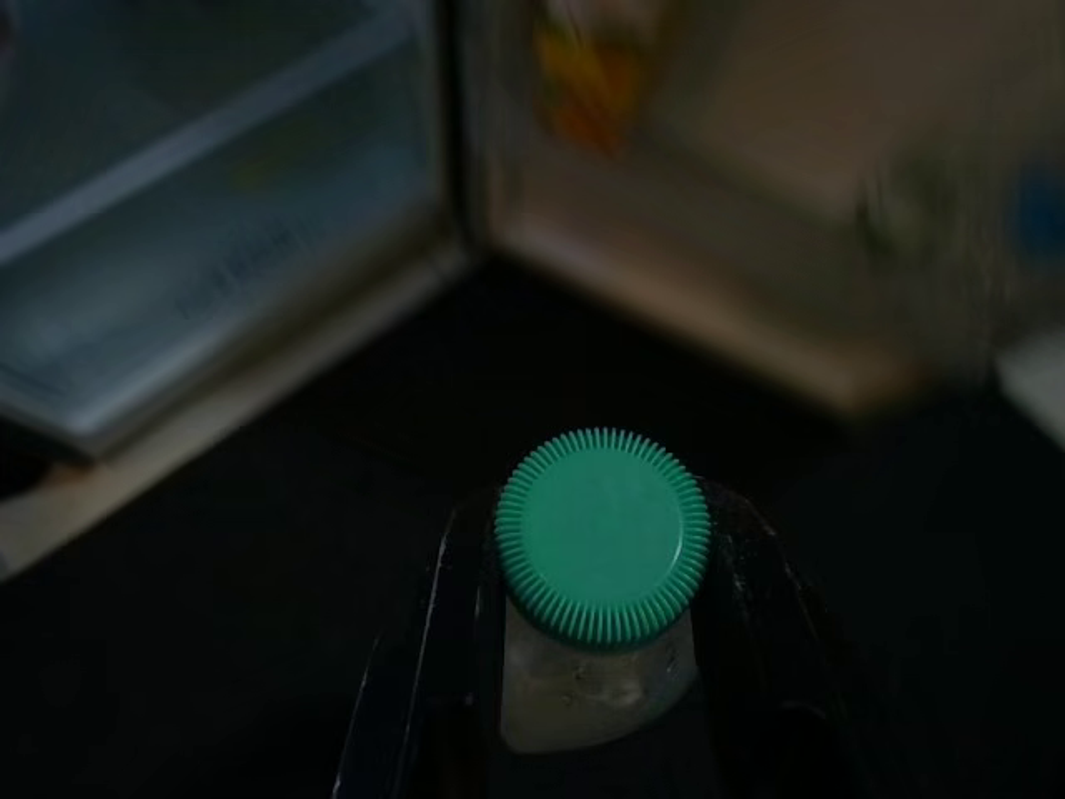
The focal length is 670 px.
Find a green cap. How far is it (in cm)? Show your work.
Pixel: (601, 515)
Opposite edges: (603, 430), (603, 648)
Size in the image = 648 - 430 = 218 px
Real size ≈ 2.8 cm
Depth = focal length × real size / size in the image = 670 × 2.8 / 218 = 8.6 cm
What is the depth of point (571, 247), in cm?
71.7
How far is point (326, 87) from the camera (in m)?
0.538
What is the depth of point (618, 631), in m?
0.077
